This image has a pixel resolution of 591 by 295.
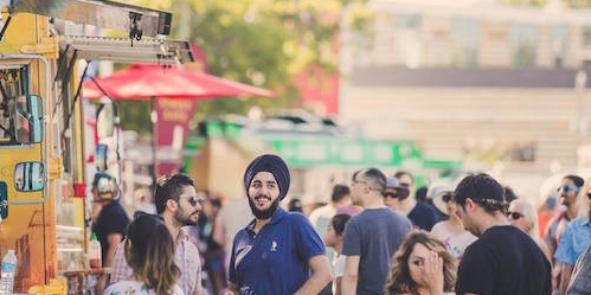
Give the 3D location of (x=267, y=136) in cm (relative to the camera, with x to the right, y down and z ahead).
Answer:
(-58, -22, 3318)

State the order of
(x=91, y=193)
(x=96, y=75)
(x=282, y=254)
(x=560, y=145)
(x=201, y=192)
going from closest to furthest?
1. (x=282, y=254)
2. (x=91, y=193)
3. (x=96, y=75)
4. (x=201, y=192)
5. (x=560, y=145)

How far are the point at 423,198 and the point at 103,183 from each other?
4.48m

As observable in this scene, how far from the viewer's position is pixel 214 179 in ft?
103

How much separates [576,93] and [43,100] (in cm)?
5259

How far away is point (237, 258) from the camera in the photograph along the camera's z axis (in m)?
9.43

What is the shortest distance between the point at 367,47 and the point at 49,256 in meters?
36.7

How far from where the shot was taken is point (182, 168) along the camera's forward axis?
25.4 m

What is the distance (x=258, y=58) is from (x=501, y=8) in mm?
30324

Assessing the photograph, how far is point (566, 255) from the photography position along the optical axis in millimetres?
12407

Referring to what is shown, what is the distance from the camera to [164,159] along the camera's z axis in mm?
26748

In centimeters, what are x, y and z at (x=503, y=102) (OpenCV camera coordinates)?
(792, -171, 6153)

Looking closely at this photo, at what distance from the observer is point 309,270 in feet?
30.7

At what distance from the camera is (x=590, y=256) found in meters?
9.11

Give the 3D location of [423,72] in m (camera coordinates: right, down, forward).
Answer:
(4.82, -2.81, 61.00)

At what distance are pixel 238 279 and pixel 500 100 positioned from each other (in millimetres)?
52791

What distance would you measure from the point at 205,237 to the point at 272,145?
10317 mm

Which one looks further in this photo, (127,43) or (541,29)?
(541,29)

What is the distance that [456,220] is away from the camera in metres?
12.5

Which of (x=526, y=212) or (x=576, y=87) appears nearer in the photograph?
(x=526, y=212)

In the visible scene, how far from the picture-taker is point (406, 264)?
8330mm

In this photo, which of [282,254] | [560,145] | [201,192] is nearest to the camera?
[282,254]
